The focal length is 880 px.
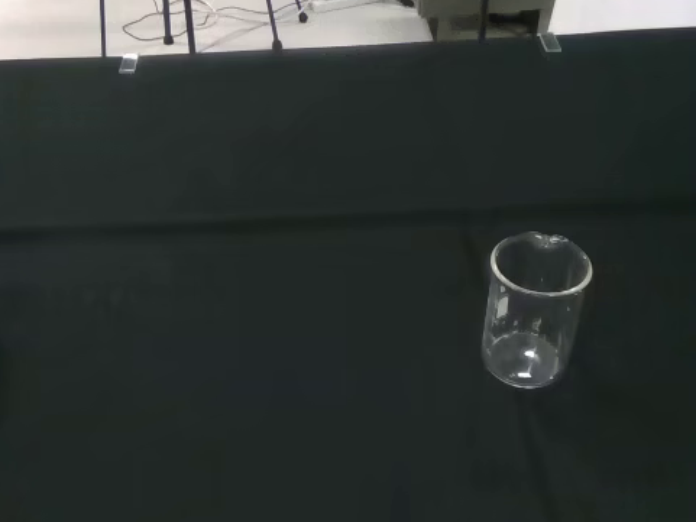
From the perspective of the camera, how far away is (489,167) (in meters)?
0.88

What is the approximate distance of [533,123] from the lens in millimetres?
935

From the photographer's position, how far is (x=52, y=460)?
0.61m

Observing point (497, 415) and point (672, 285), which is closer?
point (497, 415)

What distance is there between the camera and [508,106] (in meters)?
0.96

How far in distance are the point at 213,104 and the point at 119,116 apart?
0.331 feet

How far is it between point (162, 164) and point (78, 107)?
0.492 feet

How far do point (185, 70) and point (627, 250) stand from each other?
53.4cm

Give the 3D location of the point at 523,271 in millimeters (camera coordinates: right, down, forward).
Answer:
(126, 7, 643)

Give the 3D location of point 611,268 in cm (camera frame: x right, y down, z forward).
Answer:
(22.4, 0.6, 76.2)

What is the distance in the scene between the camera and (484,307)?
28.49 inches

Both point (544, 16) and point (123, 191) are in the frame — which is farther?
point (544, 16)

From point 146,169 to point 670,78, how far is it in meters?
0.59

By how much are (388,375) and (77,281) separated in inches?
10.98

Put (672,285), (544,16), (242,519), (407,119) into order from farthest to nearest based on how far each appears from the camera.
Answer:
(544,16) > (407,119) > (672,285) > (242,519)

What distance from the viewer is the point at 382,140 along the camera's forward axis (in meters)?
0.91

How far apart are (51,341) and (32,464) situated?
116mm

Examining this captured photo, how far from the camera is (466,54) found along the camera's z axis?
41.27 inches

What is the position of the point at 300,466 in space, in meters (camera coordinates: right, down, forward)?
(-0.033, 0.141, 0.605)

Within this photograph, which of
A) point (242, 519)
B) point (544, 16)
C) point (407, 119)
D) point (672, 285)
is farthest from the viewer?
point (544, 16)

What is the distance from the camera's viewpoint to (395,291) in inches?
29.03

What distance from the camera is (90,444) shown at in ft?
2.02
